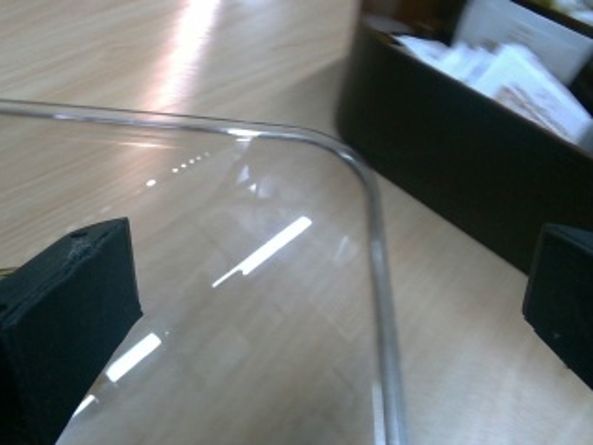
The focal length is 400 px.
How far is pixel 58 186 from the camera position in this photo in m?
0.181

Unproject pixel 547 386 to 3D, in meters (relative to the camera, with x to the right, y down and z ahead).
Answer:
(0.095, 0.062, 0.151)

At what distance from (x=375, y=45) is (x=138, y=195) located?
12.3cm

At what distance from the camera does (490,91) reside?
192mm

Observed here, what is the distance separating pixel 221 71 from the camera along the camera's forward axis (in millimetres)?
244

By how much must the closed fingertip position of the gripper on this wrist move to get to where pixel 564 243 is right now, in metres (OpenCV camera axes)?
(0.042, -0.004, -0.038)

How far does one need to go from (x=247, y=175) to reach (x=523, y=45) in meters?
0.168

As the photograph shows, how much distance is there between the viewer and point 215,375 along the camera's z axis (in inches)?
5.54

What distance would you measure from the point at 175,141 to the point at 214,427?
5.35 inches

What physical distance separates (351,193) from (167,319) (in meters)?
0.101

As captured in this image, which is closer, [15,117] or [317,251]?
[317,251]

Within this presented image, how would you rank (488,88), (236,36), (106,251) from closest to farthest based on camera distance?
(106,251), (488,88), (236,36)

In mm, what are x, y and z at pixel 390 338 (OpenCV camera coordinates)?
(36, 45, 156)

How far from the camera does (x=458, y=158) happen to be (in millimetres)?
169

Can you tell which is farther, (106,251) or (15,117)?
(15,117)

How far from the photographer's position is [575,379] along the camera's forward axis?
154mm

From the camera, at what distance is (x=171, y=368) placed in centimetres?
14.1

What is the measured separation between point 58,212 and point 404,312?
15.3 cm

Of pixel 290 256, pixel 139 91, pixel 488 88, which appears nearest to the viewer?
pixel 290 256

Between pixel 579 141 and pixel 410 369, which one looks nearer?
pixel 410 369

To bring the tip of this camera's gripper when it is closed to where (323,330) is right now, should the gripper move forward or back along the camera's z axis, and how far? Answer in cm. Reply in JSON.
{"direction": "forward", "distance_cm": 4.1}

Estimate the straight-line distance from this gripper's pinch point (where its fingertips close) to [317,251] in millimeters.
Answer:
62

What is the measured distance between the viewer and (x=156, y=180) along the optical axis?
189 millimetres

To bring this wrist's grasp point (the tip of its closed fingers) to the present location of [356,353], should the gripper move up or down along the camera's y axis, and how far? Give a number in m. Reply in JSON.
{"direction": "down", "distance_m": 0.041}

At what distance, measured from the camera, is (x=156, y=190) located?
0.186 m

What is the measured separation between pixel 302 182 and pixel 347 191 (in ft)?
0.073

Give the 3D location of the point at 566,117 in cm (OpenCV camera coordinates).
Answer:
(13.5, -5.3, 20.2)
